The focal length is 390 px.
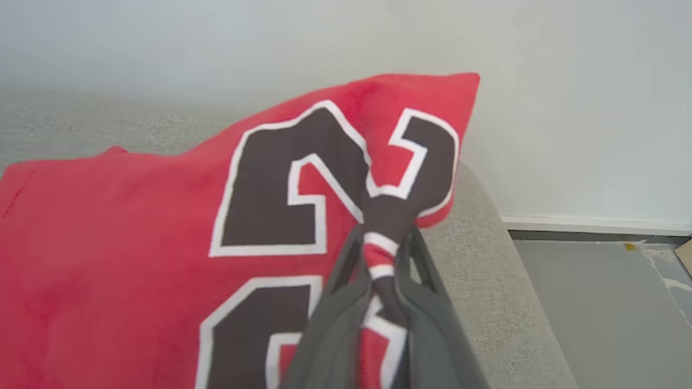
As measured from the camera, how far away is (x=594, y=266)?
65.9 cm

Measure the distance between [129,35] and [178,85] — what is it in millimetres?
52

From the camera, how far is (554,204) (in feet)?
1.771

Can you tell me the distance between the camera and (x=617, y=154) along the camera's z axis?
477 millimetres

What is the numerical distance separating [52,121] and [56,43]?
139 mm

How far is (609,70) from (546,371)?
1.133ft

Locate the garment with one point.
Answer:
(89, 291)

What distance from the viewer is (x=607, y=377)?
531 millimetres

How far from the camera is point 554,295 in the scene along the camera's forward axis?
24.55 inches

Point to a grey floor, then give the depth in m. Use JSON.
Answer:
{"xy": [628, 338], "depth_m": 0.577}

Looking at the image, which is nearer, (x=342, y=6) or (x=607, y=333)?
(x=342, y=6)

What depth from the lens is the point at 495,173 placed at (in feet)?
1.611

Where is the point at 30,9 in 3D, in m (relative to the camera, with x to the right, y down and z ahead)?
(-0.244, -0.143, 0.336)

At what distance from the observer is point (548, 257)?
0.667m

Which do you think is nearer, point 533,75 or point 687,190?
point 533,75

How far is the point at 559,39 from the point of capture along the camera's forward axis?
367 millimetres

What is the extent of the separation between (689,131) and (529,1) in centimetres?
32.2

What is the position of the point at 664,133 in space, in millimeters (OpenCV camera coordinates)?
(414, -82, 457)

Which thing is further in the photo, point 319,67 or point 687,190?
point 687,190
